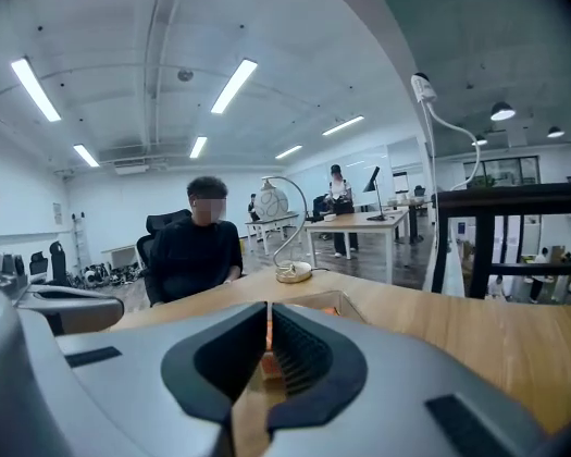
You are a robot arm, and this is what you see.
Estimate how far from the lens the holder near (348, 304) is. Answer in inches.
approx. 11.6 in

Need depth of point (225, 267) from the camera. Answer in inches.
approx. 35.6 in

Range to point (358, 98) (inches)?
approx. 143.0 in

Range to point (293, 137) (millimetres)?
approx. 5572 mm

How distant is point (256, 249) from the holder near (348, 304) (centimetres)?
approx. 414.4 cm

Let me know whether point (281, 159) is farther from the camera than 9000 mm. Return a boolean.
false

